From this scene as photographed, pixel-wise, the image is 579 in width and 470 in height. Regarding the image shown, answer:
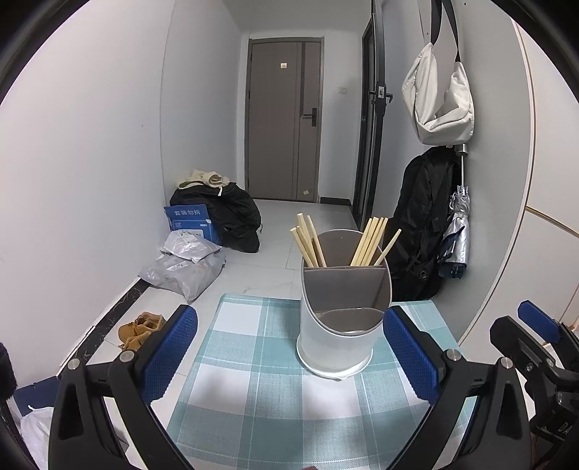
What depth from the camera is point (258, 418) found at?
0.692 ft

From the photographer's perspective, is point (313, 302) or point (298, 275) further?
point (298, 275)

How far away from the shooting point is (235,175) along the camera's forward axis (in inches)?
95.63

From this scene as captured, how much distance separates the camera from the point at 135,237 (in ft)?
3.104

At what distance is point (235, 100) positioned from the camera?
198.7 cm

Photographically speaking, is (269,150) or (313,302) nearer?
(313,302)

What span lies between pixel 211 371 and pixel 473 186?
26.54 inches

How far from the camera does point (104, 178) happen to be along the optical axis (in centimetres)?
67.7

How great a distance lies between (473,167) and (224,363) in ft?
2.234

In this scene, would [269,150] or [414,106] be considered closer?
[414,106]

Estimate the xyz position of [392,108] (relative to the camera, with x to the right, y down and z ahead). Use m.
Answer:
(0.533, -0.713, 0.899)

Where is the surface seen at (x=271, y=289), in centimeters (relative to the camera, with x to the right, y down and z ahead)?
(-9.1, 21.9, 112.9)

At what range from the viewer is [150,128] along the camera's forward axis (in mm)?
906

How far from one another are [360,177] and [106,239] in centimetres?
216.6

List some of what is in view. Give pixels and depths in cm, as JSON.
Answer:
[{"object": "white bag", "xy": [447, 130], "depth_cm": 35.6}, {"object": "blue box", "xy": [190, 221], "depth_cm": 122.5}, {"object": "teal checked tablecloth", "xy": [253, 380], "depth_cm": 26.4}, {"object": "black backpack", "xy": [423, 221], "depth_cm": 46.8}, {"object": "umbrella", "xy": [456, 242], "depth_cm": 41.2}, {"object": "white utensil holder", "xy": [342, 325], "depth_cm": 23.6}]

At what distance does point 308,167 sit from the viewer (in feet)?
7.922

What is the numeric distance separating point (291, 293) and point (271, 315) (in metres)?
0.727

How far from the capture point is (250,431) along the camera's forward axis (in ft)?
0.631
